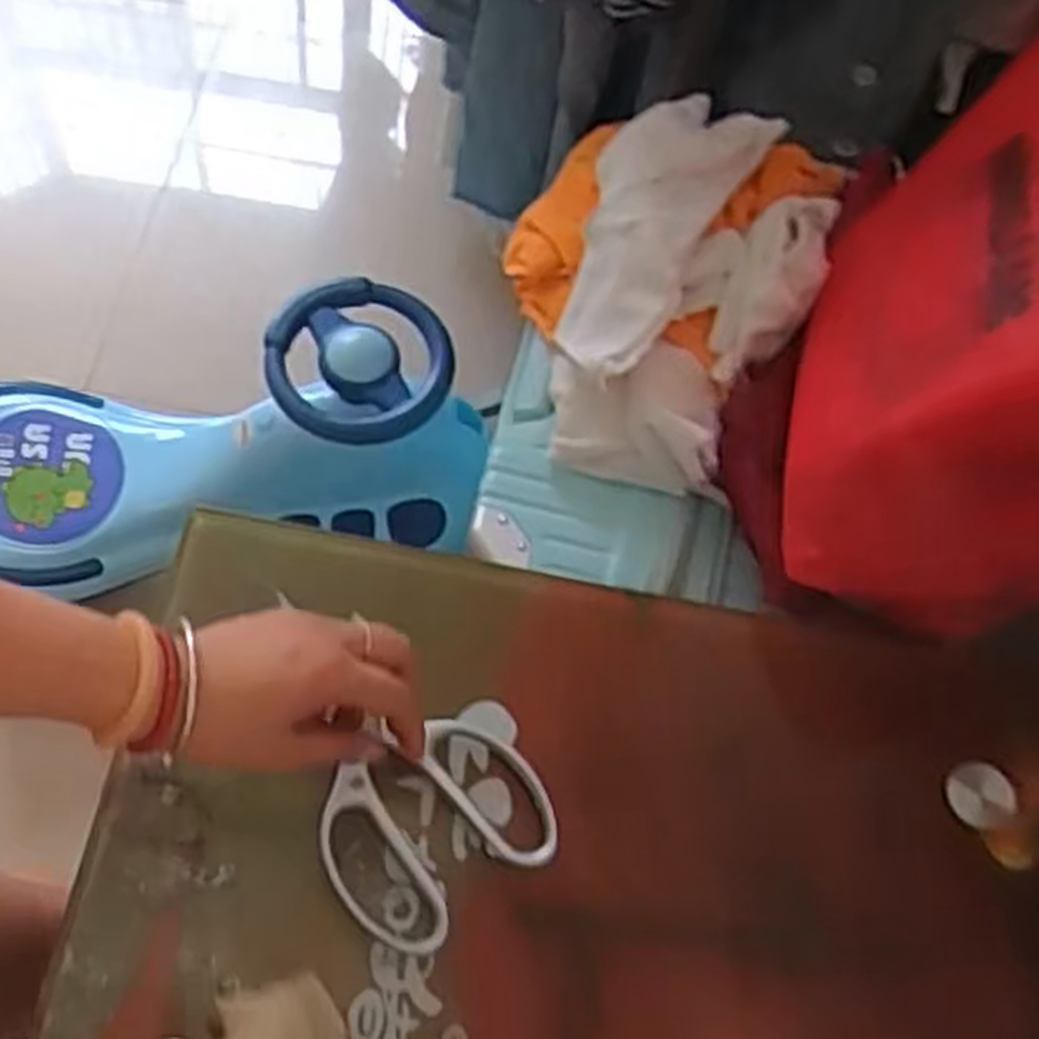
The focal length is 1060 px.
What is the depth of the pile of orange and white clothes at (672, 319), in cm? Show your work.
Endpoints: (754, 114), (565, 467)
Physical size ≈ 27.0 cm
Size in the image = √((754 − 565)² + (467 − 114)²) = 400 px
Depth = focal length × physical size / size in the image = 1060 × 27.0 / 400 = 71.5 cm
